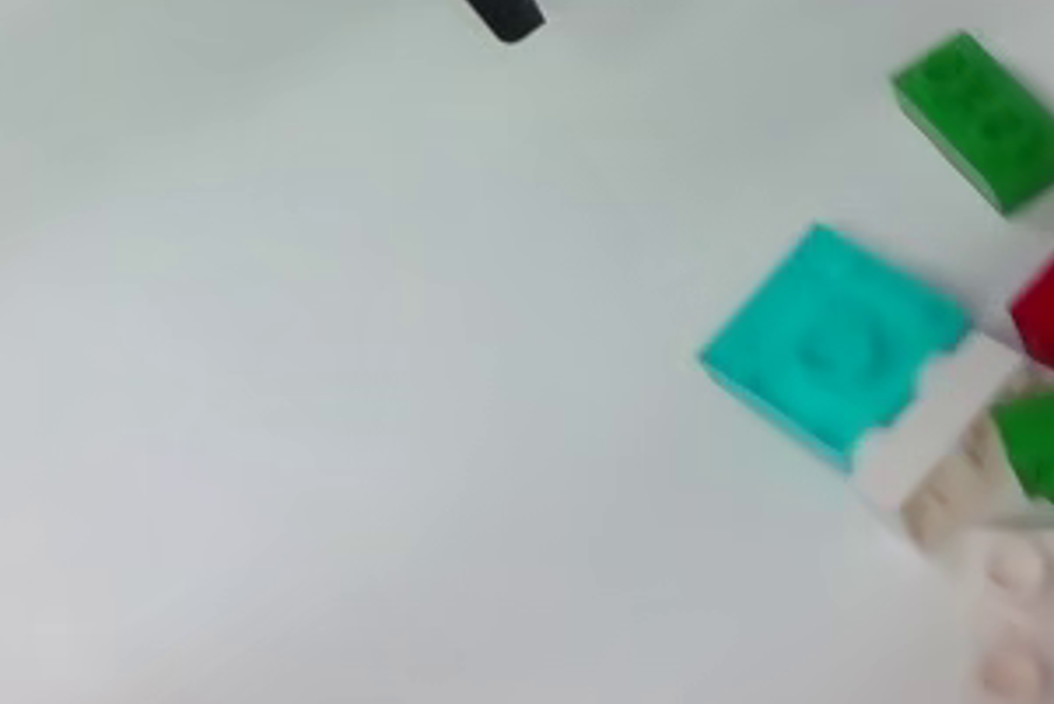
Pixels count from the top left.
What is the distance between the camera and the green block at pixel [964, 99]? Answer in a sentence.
The depth at the green block at pixel [964, 99] is 36.3 centimeters.
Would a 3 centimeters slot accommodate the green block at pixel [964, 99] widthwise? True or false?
true
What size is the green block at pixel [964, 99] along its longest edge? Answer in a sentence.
From one end to the other, the green block at pixel [964, 99] is roughly 3.1 centimeters.
